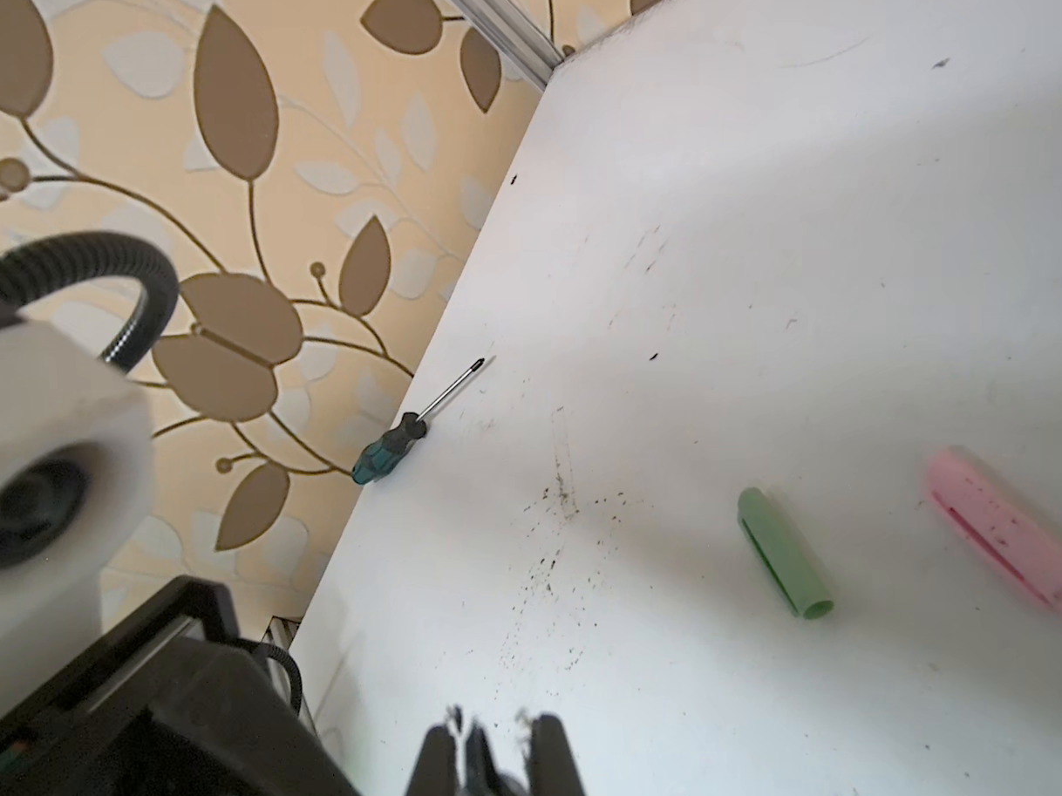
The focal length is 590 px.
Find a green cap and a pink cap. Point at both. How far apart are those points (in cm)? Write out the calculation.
Green cap: at (766, 527), depth ~ 25.5 cm
Pink cap: at (987, 519), depth ~ 19.3 cm
Offset across the image ~ 4.5 cm
Depth offset = 25.5 - 19.3 = 6.2 cm
Total distance = sqrt(offset across the image**2 + depth offset**2) = sqrt(4.5**2 + 6.2**2) = 7.7 cm
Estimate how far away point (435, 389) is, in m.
0.602
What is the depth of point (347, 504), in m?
0.736
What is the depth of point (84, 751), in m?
0.107
